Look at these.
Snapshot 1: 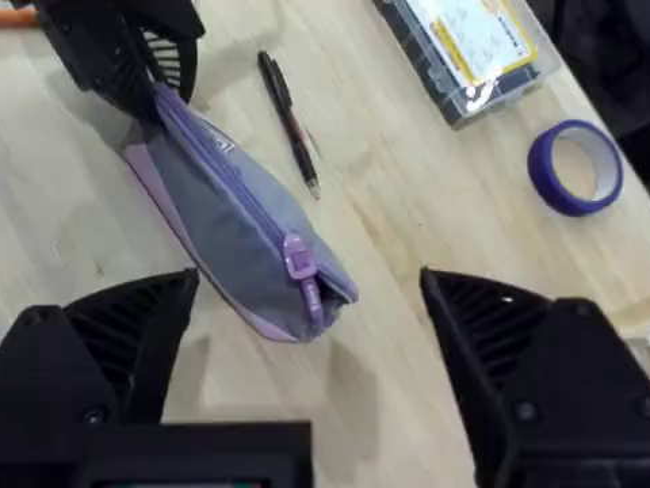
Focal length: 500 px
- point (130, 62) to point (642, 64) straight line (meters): 2.062
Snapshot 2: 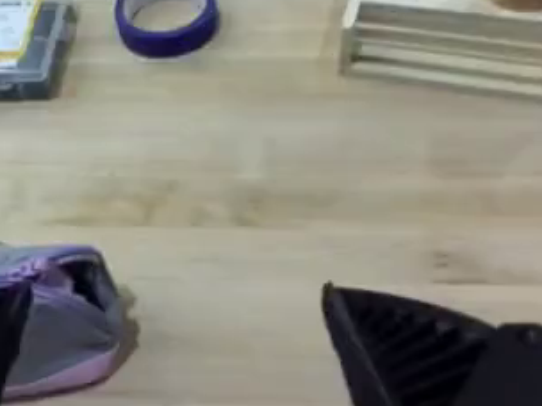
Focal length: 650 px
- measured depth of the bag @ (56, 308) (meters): 0.363
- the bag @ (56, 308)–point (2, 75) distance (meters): 0.271
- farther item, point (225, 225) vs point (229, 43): point (229, 43)
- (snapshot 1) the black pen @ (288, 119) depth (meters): 0.441
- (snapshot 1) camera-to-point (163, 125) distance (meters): 0.342
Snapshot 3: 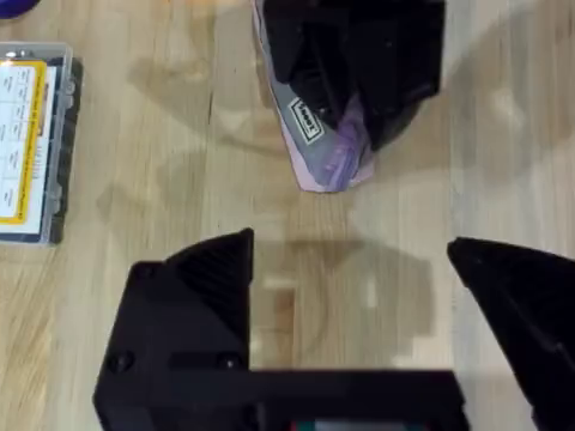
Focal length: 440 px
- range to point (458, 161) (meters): 0.412
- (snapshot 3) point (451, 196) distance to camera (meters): 0.407
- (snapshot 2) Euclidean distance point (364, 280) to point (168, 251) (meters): 0.142
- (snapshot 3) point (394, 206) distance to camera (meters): 0.407
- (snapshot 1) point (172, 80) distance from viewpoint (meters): 0.354
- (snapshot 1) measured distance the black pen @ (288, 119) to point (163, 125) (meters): 0.131
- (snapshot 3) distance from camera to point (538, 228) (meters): 0.400
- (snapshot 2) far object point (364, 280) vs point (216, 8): point (216, 8)
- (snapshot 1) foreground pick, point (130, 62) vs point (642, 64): point (130, 62)
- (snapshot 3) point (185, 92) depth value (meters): 0.431
